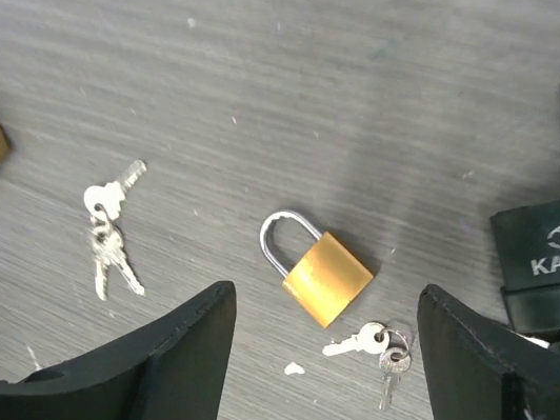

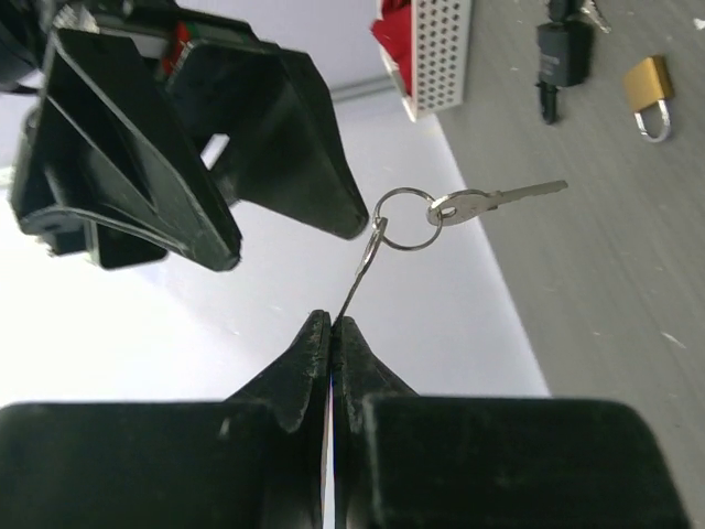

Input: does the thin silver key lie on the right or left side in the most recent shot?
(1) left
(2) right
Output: 2
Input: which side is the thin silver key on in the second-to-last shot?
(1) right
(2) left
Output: 2
